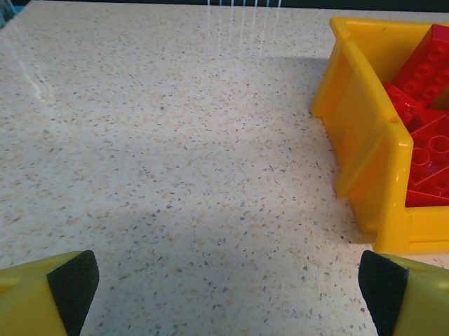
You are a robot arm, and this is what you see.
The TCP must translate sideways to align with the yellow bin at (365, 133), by 9.1 cm to the right.
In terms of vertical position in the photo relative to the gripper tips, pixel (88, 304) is further down.
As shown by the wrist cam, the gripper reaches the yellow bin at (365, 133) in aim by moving up.
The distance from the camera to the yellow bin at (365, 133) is 18.1 cm.
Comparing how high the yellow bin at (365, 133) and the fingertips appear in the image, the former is higher.
